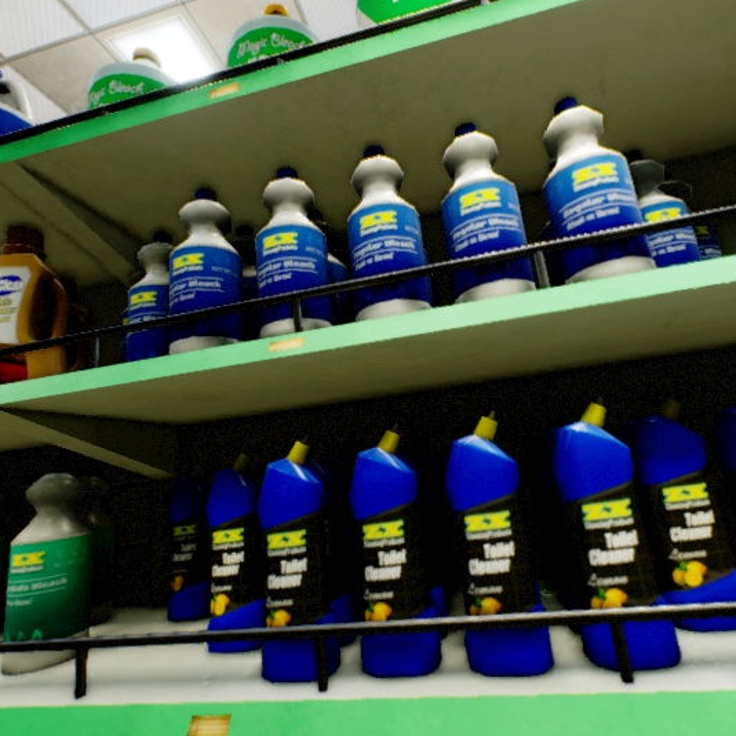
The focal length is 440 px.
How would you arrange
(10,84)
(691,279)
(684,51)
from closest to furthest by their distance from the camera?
(691,279) < (684,51) < (10,84)

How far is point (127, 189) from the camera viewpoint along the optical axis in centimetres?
120

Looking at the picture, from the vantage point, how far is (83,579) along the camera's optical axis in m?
1.09

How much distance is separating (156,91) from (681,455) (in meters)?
1.39

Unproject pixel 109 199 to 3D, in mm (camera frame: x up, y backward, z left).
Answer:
(464, -1236, 705)

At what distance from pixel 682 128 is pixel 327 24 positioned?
392cm

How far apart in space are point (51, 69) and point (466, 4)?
16.3 ft

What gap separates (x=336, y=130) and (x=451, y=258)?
1.49 feet

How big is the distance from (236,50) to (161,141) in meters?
0.40

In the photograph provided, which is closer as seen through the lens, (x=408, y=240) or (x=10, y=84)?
(x=408, y=240)

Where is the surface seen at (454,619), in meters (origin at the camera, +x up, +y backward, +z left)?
(-0.40, -0.70, -0.14)

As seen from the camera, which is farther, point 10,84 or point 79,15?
point 79,15

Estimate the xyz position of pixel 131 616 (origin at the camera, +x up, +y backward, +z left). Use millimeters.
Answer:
(-722, -1330, 682)

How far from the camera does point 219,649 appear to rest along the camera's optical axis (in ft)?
3.10

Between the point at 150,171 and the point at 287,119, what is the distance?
40 cm

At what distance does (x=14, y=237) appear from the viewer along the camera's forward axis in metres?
1.22

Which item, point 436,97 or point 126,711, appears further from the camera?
point 436,97

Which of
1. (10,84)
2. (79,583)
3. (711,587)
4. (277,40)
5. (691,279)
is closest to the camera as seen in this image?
(691,279)

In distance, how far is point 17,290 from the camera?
3.84ft

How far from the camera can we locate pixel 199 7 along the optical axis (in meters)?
3.74

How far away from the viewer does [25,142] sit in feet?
3.51

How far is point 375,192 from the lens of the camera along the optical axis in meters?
0.94

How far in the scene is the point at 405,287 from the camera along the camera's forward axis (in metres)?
0.86
